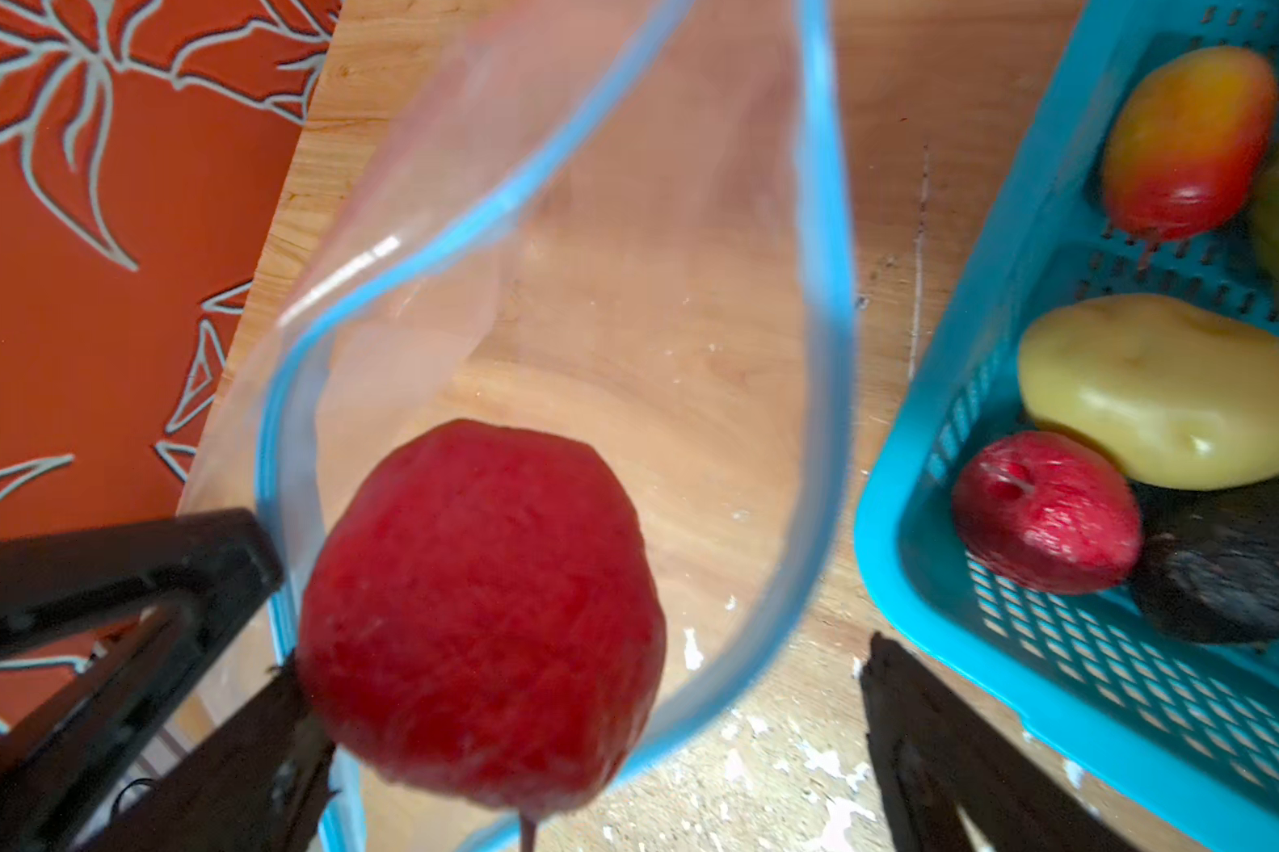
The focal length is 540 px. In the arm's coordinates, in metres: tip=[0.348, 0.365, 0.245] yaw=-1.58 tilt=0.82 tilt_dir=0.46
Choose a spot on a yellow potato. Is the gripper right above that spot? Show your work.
Yellow potato: at (1171, 394)
Where the gripper would land: (596, 669)
Error right in the image ≈ 0.151 m
Error up in the image ≈ 0.062 m
Image right, in the arm's axes = (cos(yaw), sin(yaw)) = (cos(-1.58), sin(-1.58)) = (-0.009, -1.000)
Image up, in the arm's axes = (-sin(yaw), cos(yaw)) = (1.000, -0.009)
Move = error right × image right + error up × image up = 0.151 × (-0.009, -1.000) + 0.062 × (1.000, -0.009) = (0.061, -0.152) m
Goal = tip + move = (0.348, 0.365) + (0.061, -0.152) = (0.409, 0.213) m
Distance to move = √(0.061² + (-0.152)²) = 0.164 m
Lined up (within 0.02 m)? 0.164 ≥ 0.02, so no
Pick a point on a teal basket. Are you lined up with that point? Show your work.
Teal basket: at (1104, 689)
Where the gripper would land: (596, 669)
Error right in the image ≈ 0.106 m
Error up in the image ≈ -0.027 m
Image right, in the arm's axes = (cos(yaw), sin(yaw)) = (cos(-1.58), sin(-1.58)) = (-0.009, -1.000)
Image up, in the arm's axes = (-sin(yaw), cos(yaw)) = (1.000, -0.009)
Move = error right × image right + error up × image up = 0.106 × (-0.009, -1.000) + (-0.027) × (1.000, -0.009) = (-0.028, -0.106) m
Goal = tip + move = (0.348, 0.365) + (-0.028, -0.106) = (0.320, 0.259) m
Distance to move = √((-0.028)² + (-0.106)²) = 0.110 m
Lined up (within 0.02 m)? 0.110 ≥ 0.02, so no
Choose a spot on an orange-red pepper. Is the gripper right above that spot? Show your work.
Orange-red pepper: at (1189, 142)
Where the gripper would land: (596, 669)
Error right in the image ≈ 0.177 m
Error up in the image ≈ 0.157 m
Image right, in the arm's axes = (cos(yaw), sin(yaw)) = (cos(-1.58), sin(-1.58)) = (-0.009, -1.000)
Image up, in the arm's axes = (-sin(yaw), cos(yaw)) = (1.000, -0.009)
Move = error right × image right + error up × image up = 0.177 × (-0.009, -1.000) + 0.157 × (1.000, -0.009) = (0.155, -0.178) m
Goal = tip + move = (0.348, 0.365) + (0.155, -0.178) = (0.503, 0.187) m
Distance to move = √(0.155² + (-0.178)²) = 0.236 m
Lined up (within 0.02 m)? 0.236 ≥ 0.02, so no
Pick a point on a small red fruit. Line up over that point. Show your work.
Small red fruit: at (1046, 511)
Where the gripper would land: (596, 669)
Error right in the image ≈ 0.106 m
Error up in the image ≈ 0.023 m
Image right, in the arm's axes = (cos(yaw), sin(yaw)) = (cos(-1.58), sin(-1.58)) = (-0.009, -1.000)
Image up, in the arm's axes = (-sin(yaw), cos(yaw)) = (1.000, -0.009)
Move = error right × image right + error up × image up = 0.106 × (-0.009, -1.000) + 0.023 × (1.000, -0.009) = (0.022, -0.106) m
Goal = tip + move = (0.348, 0.365) + (0.022, -0.106) = (0.370, 0.259) m
Distance to move = √(0.022² + (-0.106)²) = 0.108 m
Lined up already (within 0.02 m)? 0.108 ≥ 0.02, so no
